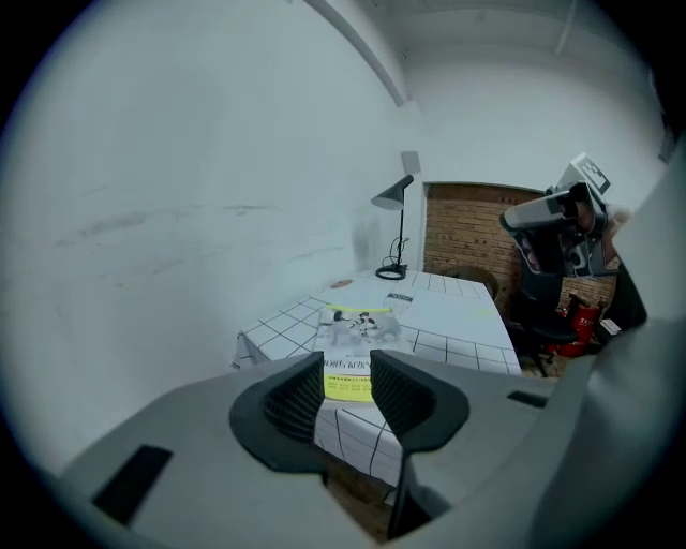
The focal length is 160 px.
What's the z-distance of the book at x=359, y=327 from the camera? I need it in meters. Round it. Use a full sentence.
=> In this image, the depth of the book at x=359, y=327 is roughly 0.37m.
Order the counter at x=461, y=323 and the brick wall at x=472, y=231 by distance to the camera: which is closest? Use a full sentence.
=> Comparing how far the counter at x=461, y=323 and the brick wall at x=472, y=231 are from the camera, the nearer is the counter.
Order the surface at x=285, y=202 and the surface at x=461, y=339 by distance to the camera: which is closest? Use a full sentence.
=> Looking at the surface at x=285, y=202 and the surface at x=461, y=339, what sits nearer the lens is the surface at x=461, y=339.
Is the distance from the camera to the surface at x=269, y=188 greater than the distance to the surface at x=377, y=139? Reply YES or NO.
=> NO
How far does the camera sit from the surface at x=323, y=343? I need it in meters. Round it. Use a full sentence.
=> The estimated depth of the surface at x=323, y=343 from the camera is 0.32m.
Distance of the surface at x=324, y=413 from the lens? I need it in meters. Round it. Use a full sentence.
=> The z-distance from the camera to the surface at x=324, y=413 is 0.21m.
